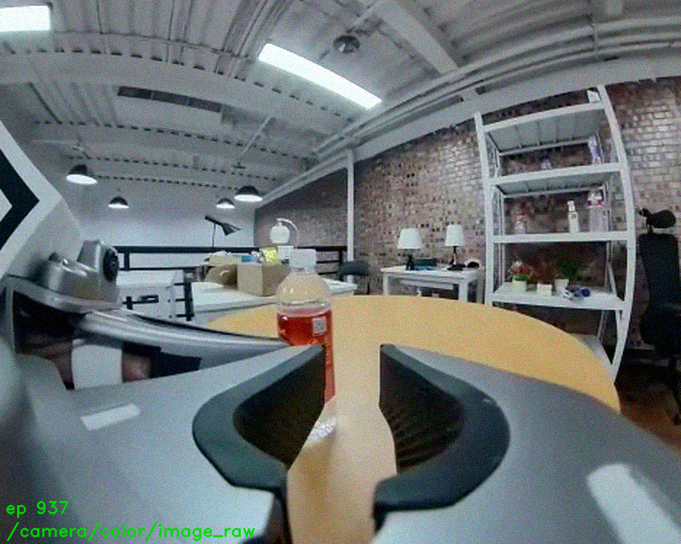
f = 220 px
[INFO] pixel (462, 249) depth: 6.9 ft.
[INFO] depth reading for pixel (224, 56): 4.8 ft.
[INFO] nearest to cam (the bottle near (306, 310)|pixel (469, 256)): The bottle near (306, 310).
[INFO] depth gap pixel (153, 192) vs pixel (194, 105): 6.8 ft.
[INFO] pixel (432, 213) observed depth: 7.6 ft.
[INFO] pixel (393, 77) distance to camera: 6.3 ft.
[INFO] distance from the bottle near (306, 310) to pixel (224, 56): 9.2 ft.
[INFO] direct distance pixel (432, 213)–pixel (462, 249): 1.8 ft.
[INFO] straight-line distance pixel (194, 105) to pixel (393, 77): 8.5 ft.
